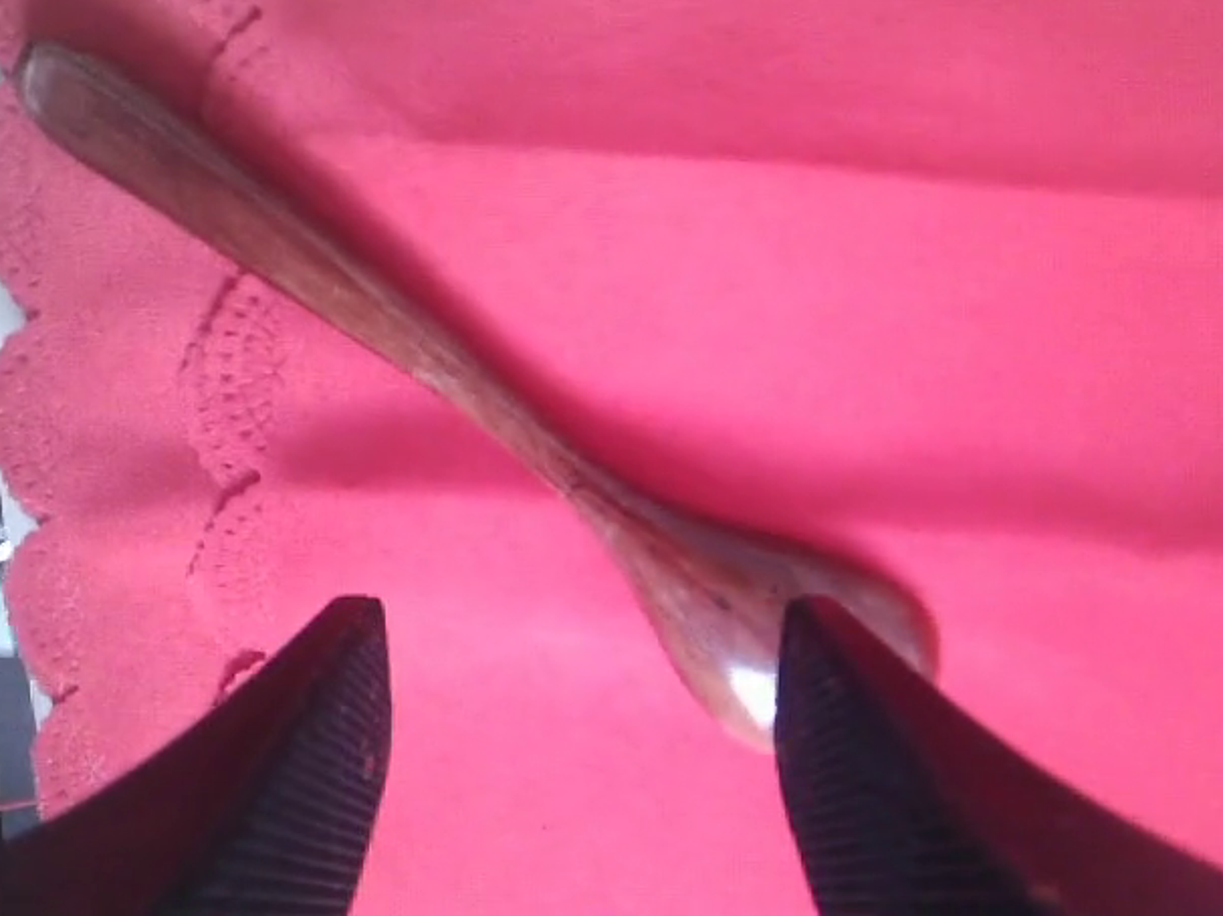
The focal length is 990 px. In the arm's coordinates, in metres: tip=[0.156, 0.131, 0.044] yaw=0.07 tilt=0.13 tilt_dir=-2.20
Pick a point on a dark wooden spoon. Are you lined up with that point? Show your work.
Dark wooden spoon: at (445, 376)
Going straight down, the gripper lands at: (611, 462)
Gap right in the image ≈ -0.028 m
Gap up in the image ≈ 0.014 m
Image right, in the arm's axes = (cos(yaw), sin(yaw)) = (cos(0.07), sin(0.07)) = (0.998, 0.070)
Image up, in the arm's axes = (-sin(yaw), cos(yaw)) = (-0.070, 0.998)
Move = gap right × image right + gap up × image up = -0.028 × (0.998, 0.070) + 0.014 × (-0.070, 0.998) = (-0.029, 0.012) m
Goal = tip + move = (0.156, 0.131) + (-0.029, 0.012) = (0.127, 0.143) m
Length of the move = √((-0.029)² + 0.012²) = 0.031 m
Lined up (within 0.02 m)? 0.031 ≥ 0.02, so no
